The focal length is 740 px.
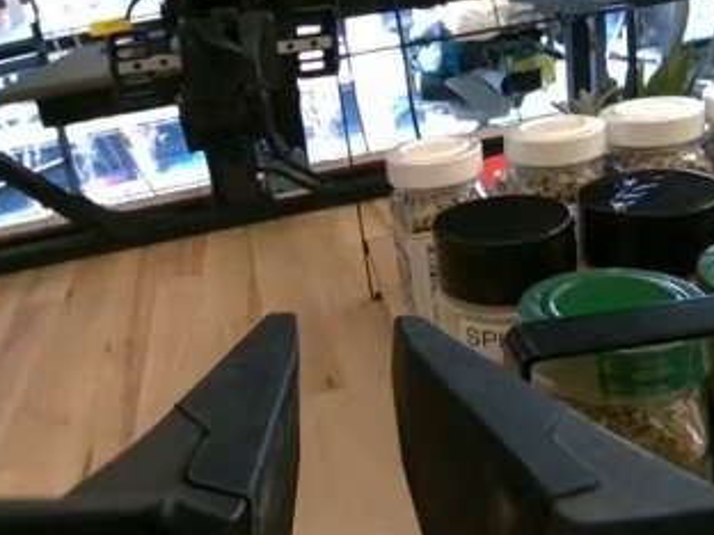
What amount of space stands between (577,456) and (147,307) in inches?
22.52

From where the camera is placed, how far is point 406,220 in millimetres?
347

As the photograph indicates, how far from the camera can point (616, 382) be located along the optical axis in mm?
168

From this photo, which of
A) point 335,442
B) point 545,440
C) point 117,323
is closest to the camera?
point 545,440

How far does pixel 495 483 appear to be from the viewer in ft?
0.233

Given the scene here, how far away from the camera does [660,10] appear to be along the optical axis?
257.0 centimetres

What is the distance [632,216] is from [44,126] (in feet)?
3.216

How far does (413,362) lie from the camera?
0.309ft

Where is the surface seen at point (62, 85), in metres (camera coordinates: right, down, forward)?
(-0.416, -0.257, 0.995)

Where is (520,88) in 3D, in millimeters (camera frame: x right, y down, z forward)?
(666, -748, 3106)

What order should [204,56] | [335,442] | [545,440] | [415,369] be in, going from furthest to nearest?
[204,56]
[335,442]
[415,369]
[545,440]

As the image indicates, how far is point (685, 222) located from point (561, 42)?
289.6cm

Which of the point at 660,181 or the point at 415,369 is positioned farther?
the point at 660,181

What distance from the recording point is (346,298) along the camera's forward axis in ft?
1.874

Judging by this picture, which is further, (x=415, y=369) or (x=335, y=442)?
(x=335, y=442)

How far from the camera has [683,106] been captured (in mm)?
350

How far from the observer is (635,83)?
0.626 m

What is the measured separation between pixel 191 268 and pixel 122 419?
236 mm

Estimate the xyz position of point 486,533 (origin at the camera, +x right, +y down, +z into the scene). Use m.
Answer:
(0.012, 0.025, 0.074)

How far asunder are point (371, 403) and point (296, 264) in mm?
234

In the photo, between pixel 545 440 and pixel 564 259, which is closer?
pixel 545 440

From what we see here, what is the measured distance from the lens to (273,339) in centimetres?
9.5

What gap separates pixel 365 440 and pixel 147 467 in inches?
13.94
